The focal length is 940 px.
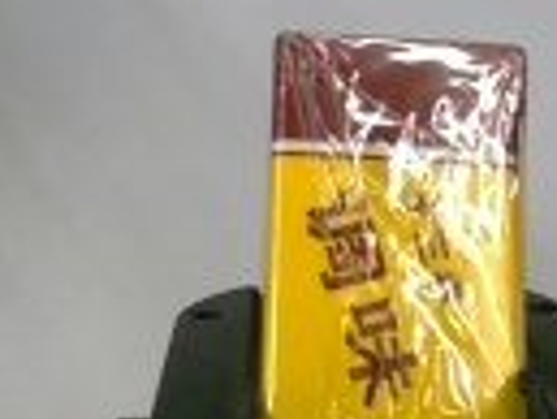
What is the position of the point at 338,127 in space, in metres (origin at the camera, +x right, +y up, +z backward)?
(0.006, 0.008, -0.099)

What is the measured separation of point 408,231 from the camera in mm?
95

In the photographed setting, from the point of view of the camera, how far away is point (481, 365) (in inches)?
3.55

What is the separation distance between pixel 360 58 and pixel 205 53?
28.9 cm

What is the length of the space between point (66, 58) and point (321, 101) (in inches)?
11.96

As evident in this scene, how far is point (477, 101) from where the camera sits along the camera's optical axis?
0.10 meters

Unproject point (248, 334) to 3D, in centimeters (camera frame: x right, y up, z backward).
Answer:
(-0.3, -1.3, -9.6)

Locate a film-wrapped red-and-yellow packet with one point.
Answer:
[395,365]

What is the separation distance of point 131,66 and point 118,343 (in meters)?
0.12

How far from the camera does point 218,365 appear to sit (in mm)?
89

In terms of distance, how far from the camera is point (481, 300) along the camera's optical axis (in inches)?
3.64

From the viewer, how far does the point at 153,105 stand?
374 millimetres

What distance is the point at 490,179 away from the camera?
96 mm

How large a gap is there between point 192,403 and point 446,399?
25mm

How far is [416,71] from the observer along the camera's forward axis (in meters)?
0.10
